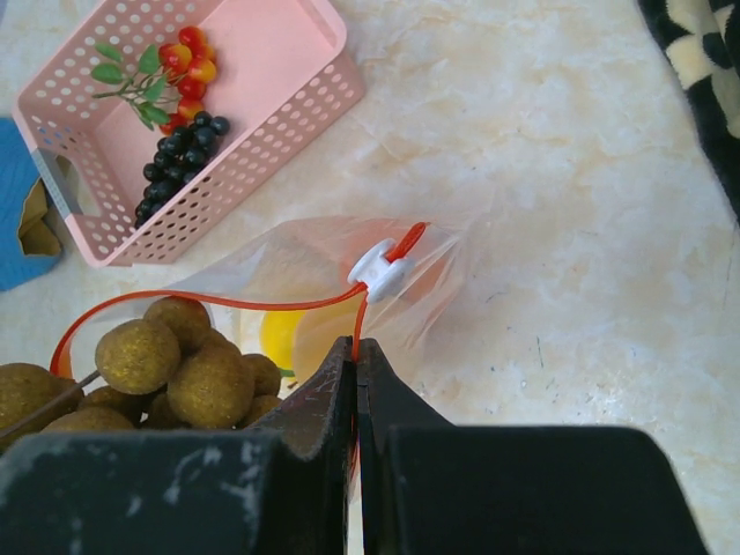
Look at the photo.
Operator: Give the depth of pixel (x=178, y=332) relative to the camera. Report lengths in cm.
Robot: 14.5 cm.
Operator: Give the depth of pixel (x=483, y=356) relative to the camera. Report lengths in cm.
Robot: 36.7 cm.
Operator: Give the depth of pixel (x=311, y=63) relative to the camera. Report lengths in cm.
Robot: 42.7 cm.
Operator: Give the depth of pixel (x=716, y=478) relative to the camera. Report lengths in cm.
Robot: 31.5 cm.
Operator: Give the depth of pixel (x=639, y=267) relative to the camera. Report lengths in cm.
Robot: 33.7 cm.
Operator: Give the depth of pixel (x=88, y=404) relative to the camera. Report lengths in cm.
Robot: 13.9 cm.
